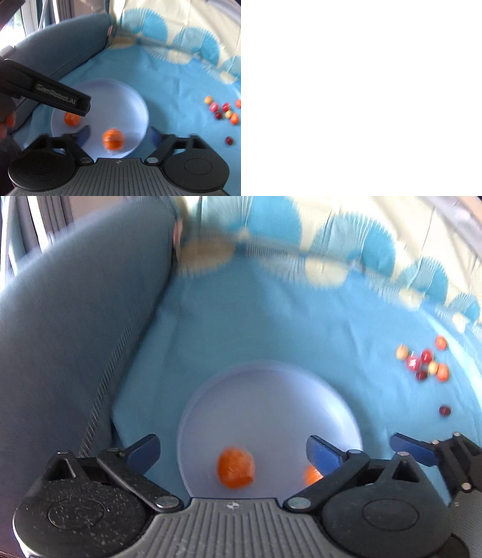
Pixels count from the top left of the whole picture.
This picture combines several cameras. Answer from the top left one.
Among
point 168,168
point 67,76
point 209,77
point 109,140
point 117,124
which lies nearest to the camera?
point 168,168

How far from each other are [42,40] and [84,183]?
0.350m

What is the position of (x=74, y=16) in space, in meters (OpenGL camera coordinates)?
(-0.391, 0.737, -0.715)

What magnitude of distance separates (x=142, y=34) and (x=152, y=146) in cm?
50.0

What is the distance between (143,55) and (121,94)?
266mm

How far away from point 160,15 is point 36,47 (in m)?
0.516

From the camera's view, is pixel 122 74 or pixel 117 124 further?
pixel 122 74

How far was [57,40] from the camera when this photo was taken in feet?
0.896

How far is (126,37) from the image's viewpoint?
514 millimetres

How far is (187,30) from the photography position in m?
0.378

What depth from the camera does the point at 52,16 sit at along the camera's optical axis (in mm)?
516

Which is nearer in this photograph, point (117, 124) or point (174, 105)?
point (117, 124)

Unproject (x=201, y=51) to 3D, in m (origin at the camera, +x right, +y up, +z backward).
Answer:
(0.396, 0.239, -0.400)

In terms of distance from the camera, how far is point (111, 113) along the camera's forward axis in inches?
9.45

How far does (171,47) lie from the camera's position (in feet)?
1.496

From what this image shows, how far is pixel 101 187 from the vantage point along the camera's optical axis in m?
0.038

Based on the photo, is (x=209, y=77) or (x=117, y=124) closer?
(x=117, y=124)

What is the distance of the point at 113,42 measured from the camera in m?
0.532

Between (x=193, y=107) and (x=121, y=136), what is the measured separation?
0.221 metres

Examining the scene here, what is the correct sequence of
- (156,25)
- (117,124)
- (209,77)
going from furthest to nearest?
1. (156,25)
2. (209,77)
3. (117,124)

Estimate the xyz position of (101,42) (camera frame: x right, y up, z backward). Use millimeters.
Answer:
(-86, 273, -476)

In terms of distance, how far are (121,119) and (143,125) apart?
0.163ft

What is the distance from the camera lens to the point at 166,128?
225 mm
